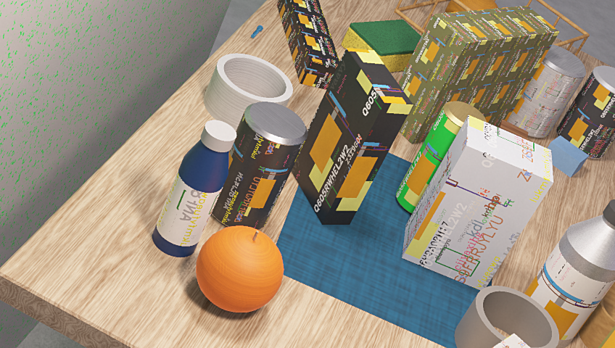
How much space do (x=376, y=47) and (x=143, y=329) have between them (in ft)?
2.087

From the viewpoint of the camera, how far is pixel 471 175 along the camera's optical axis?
3.837 ft

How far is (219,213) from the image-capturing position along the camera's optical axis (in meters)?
1.158

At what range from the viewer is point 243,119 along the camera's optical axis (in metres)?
1.116

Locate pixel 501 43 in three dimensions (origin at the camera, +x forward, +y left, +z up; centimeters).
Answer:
(140.3, -23.5, 15.9)

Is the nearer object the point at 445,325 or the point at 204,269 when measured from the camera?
the point at 204,269

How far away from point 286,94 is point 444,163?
210 mm

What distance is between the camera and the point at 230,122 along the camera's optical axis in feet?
4.272

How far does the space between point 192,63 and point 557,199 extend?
77.2cm

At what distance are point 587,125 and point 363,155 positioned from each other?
492mm

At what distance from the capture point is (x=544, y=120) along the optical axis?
1.547 m

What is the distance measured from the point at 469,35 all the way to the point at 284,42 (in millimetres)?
265

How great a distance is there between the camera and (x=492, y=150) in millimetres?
1162

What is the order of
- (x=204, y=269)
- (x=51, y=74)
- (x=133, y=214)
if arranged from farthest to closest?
(x=51, y=74)
(x=133, y=214)
(x=204, y=269)

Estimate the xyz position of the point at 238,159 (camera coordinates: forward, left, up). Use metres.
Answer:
(1.123, 0.066, 0.014)

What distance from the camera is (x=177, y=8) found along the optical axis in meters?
1.693

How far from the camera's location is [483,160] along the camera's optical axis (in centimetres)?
115.8

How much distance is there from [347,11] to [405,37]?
11.9 cm

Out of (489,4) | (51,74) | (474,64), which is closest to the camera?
(51,74)

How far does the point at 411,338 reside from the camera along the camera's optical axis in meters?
1.140

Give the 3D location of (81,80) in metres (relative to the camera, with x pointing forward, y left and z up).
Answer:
(1.420, 0.277, 0.114)

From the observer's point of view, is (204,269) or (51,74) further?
(51,74)
